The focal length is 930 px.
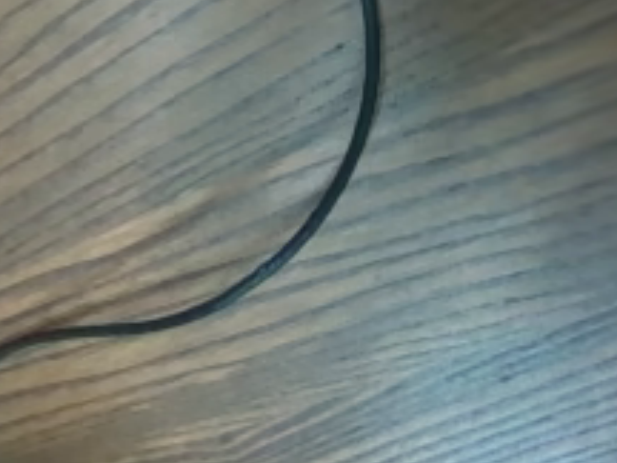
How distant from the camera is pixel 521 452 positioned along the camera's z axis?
10.81 inches

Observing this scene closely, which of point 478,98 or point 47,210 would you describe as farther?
point 47,210

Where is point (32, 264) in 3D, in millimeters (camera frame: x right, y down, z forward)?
(-84, 10, 275)

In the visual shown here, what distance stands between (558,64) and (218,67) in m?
0.083

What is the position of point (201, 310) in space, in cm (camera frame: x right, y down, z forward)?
(-2.9, 2.0, 24.4)

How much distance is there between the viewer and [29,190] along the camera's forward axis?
265 mm

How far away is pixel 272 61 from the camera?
23.8 cm

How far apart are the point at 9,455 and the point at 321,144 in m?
0.155

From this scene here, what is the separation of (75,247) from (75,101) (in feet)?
0.149

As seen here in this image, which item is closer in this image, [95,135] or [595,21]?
[595,21]

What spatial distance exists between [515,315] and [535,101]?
5.9cm

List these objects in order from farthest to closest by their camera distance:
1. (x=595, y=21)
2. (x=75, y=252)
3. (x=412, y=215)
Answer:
(x=75, y=252), (x=412, y=215), (x=595, y=21)

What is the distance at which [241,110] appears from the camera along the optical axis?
24.5 cm

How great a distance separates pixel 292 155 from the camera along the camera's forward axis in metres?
0.248

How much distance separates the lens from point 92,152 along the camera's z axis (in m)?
0.256

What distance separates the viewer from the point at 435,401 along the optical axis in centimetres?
27.2

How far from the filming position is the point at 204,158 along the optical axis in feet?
0.827

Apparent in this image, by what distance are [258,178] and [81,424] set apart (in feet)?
0.347

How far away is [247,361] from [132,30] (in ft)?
0.335

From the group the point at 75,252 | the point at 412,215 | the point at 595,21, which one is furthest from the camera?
the point at 75,252

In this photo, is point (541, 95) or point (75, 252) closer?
point (541, 95)

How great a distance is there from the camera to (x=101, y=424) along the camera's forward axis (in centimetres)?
29.5

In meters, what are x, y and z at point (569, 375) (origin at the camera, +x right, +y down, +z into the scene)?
(0.067, 0.037, 0.262)
